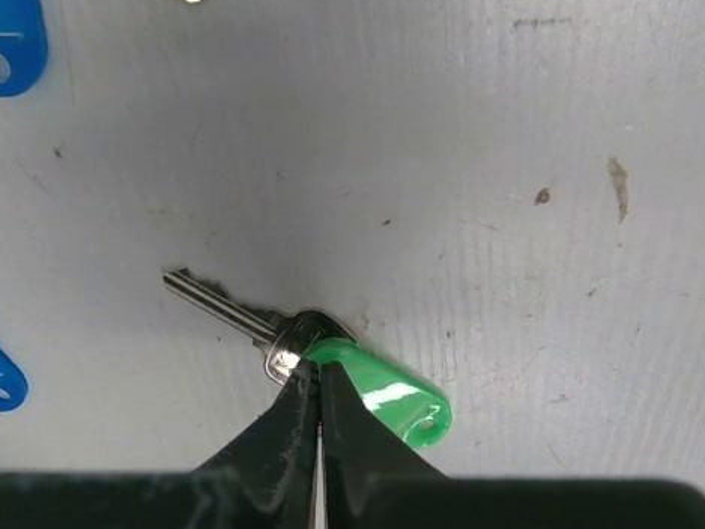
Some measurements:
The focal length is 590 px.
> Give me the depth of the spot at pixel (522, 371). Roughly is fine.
I'd say 16 cm.
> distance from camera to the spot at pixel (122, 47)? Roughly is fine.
Maybe 12 cm.
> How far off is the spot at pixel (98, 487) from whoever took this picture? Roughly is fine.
3 cm, roughly.
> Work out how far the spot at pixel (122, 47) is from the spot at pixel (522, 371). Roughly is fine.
13 cm or so.
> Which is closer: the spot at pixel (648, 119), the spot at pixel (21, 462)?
The spot at pixel (648, 119) is closest.
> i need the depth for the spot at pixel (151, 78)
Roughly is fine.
Approximately 12 cm.
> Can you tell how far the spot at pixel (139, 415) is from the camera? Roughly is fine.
Depth: 17 cm.
